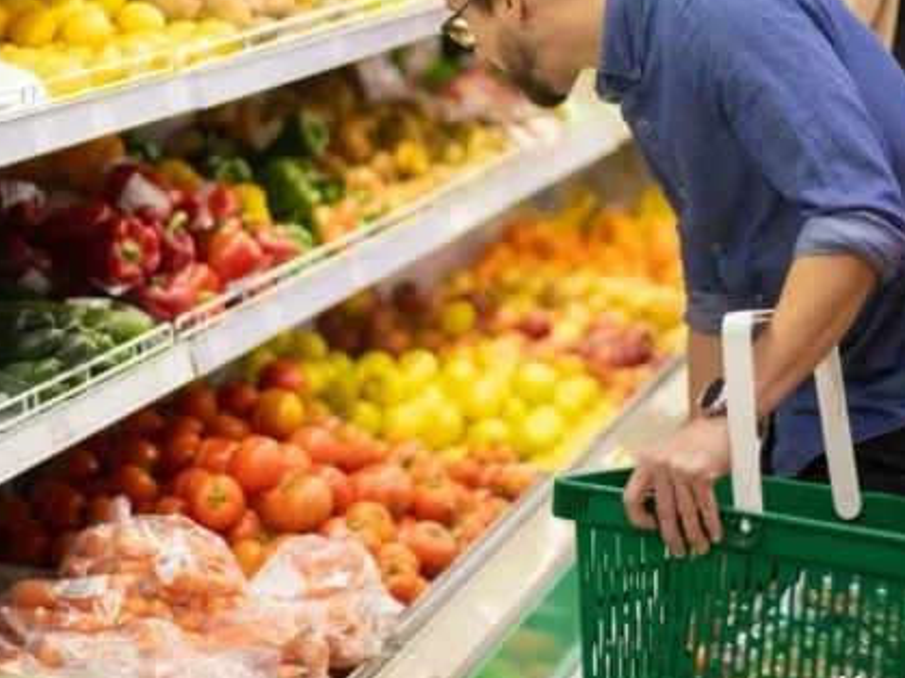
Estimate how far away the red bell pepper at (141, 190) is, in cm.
444.1
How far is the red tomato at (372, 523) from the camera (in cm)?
451.2
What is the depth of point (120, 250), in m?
4.133
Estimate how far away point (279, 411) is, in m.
4.883
